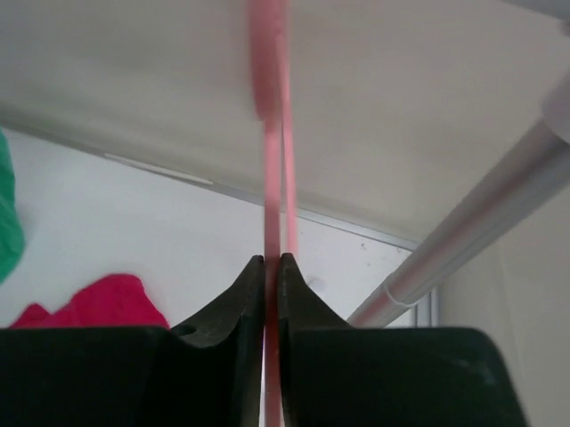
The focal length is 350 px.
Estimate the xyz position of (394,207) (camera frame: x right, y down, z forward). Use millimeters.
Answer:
(218, -17, 709)

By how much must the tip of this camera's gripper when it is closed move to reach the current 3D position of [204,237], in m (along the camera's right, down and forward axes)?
(-0.153, 0.023, 0.530)

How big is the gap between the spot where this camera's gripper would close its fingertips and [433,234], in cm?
7.7

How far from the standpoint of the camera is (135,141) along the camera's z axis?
2.363 ft

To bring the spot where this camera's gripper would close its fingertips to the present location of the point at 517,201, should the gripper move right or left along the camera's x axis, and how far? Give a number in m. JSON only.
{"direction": "right", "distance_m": 0.087}

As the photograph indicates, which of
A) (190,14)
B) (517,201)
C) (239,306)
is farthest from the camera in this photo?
(190,14)

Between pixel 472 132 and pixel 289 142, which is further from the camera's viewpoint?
pixel 289 142

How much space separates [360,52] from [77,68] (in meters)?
0.480

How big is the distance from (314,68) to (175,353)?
52.1cm

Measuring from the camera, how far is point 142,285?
58.3 cm

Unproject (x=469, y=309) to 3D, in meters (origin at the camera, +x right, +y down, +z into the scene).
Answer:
(0.339, 0.173, 0.647)

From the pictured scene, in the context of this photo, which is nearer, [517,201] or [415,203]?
[517,201]

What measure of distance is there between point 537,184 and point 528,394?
0.498m

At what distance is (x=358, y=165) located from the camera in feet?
2.090

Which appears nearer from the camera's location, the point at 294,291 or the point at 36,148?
the point at 294,291

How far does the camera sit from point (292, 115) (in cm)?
58.0

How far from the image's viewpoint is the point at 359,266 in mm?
713

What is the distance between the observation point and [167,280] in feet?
2.037

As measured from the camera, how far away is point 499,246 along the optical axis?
2.032 ft

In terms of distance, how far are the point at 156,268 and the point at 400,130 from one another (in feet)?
1.570

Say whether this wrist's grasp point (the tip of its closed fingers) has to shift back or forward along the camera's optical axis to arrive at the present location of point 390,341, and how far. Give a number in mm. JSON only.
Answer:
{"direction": "back", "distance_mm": 116}

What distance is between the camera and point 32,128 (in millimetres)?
739

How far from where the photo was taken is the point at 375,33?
0.447m

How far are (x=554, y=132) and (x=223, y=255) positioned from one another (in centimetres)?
60.6

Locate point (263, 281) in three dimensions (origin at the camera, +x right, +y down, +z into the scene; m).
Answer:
(-0.008, 0.021, 0.115)

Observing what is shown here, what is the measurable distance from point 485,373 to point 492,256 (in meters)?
0.699

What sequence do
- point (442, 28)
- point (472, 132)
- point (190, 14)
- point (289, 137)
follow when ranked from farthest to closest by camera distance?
point (289, 137), point (472, 132), point (190, 14), point (442, 28)
